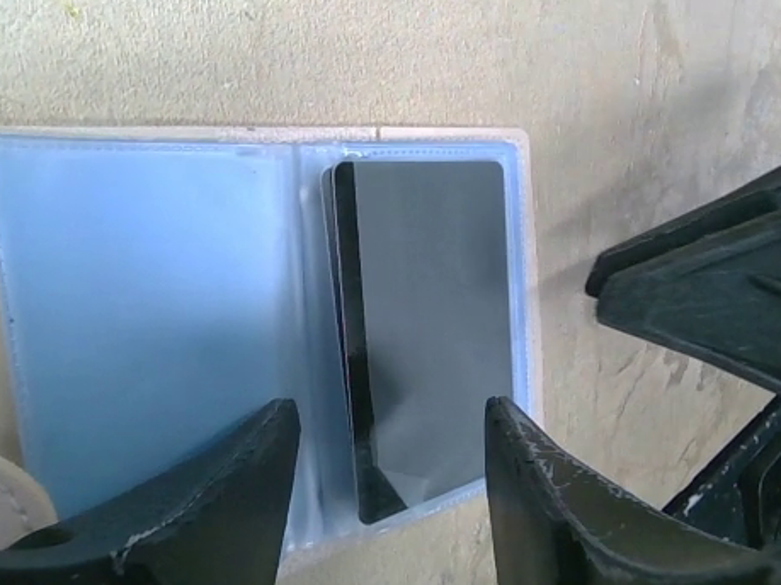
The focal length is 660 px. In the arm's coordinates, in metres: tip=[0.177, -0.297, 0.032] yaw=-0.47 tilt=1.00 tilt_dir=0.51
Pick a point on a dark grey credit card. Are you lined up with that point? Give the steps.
Dark grey credit card: pixel (426, 313)
Going straight down, the gripper lands at: (358, 404)
Gap right in the picture ≈ 0.021 m
Gap up in the picture ≈ 0.020 m
Picture right, in the arm's axes = (cos(yaw), sin(yaw)) = (cos(-0.47), sin(-0.47)) = (0.892, -0.453)
Picture up, in the arm's axes = (-sin(yaw), cos(yaw)) = (0.453, 0.892)
Move = gap right · picture right + gap up · picture up = 0.021 · (0.892, -0.453) + 0.020 · (0.453, 0.892) = (0.028, 0.008) m
New position = tip + move = (0.177, -0.297) + (0.028, 0.008) = (0.205, -0.289) m
Distance to move = √(0.028² + 0.008²) = 0.029 m
Lined up (within 0.02 m)? 0.029 ≥ 0.02, so no
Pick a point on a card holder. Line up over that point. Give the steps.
Card holder: pixel (128, 313)
Going straight down, the gripper lands at: (358, 404)
Gap right in the picture ≈ -0.051 m
Gap up in the picture ≈ 0.023 m
Picture right, in the arm's axes = (cos(yaw), sin(yaw)) = (cos(-0.47), sin(-0.47)) = (0.892, -0.453)
Picture up, in the arm's axes = (-sin(yaw), cos(yaw)) = (0.453, 0.892)
Move = gap right · picture right + gap up · picture up = -0.051 · (0.892, -0.453) + 0.023 · (0.453, 0.892) = (-0.035, 0.044) m
New position = tip + move = (0.177, -0.297) + (-0.035, 0.044) = (0.142, -0.253) m
Distance to move = √((-0.035)² + 0.044²) = 0.056 m
Lined up already (within 0.02 m)? 0.056 ≥ 0.02, so no
